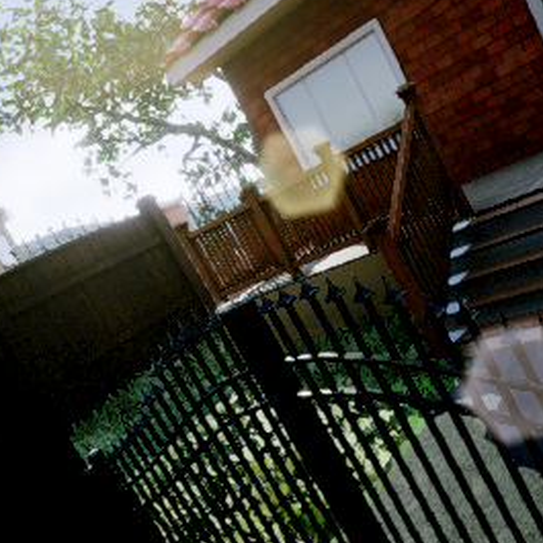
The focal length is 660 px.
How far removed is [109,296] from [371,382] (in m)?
5.94

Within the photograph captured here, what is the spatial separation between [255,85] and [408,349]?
4.89m

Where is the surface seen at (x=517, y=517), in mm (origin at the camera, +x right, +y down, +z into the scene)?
(1055, 1058, 2688)

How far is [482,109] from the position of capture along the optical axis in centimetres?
679

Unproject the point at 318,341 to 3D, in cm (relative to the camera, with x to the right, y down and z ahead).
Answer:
(52, 73, 694)

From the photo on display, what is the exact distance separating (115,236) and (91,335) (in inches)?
60.6

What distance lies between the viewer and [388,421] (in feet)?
14.1

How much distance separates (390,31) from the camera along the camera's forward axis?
7136 millimetres

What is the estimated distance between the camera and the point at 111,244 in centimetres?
1029

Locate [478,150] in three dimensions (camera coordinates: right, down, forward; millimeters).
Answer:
(2312, -1357, 7017)

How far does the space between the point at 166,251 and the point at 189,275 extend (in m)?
0.52

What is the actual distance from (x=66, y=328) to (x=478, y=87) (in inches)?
247

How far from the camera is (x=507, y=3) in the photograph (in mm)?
6169

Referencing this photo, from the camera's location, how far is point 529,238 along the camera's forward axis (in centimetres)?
450

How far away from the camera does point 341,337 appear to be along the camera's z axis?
6.49 m

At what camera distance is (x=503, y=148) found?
6816mm

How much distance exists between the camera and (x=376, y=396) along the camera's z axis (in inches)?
67.3
